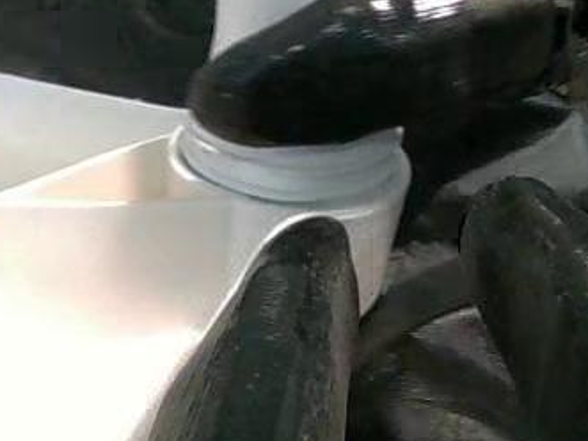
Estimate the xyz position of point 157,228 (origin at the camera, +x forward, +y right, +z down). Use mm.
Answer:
(135, -25, 1)

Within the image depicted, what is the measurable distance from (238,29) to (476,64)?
0.044 meters

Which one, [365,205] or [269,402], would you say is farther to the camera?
[365,205]

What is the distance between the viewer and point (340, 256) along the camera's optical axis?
0.307 ft

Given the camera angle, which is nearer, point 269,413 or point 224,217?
point 269,413

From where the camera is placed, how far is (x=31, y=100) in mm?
179

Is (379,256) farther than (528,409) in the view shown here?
Yes

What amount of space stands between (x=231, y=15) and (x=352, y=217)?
0.043m

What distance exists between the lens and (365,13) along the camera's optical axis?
115mm

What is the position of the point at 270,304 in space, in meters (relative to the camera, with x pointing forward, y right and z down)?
(0.074, -0.002, 0.008)

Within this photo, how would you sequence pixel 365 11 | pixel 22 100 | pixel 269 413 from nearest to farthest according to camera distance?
pixel 269 413 < pixel 365 11 < pixel 22 100

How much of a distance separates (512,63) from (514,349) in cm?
6.5

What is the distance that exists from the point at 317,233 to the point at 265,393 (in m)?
0.038

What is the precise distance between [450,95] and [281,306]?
0.211ft

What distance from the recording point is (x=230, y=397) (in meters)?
0.064

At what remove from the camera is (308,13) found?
0.384 ft

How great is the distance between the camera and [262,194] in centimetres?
12.9

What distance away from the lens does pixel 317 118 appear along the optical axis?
0.117m

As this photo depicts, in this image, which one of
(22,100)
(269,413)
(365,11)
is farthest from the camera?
(22,100)

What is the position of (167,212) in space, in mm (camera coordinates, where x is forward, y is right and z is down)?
(134, -23, -2)

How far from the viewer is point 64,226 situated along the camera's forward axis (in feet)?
0.441

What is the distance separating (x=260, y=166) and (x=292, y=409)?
0.229 feet

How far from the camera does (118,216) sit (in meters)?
0.134
